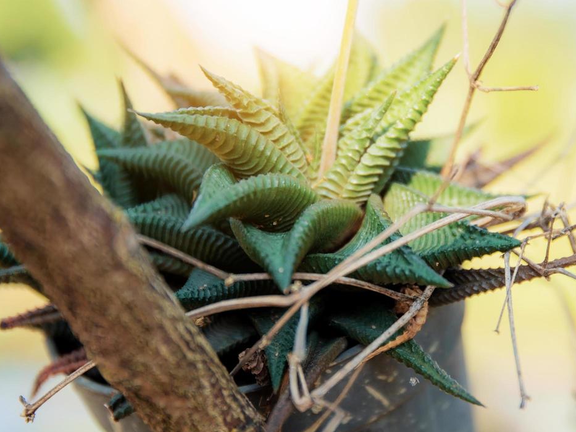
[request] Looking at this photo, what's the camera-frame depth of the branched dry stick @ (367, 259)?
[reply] 0.221 meters
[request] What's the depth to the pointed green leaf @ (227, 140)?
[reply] 0.233 meters
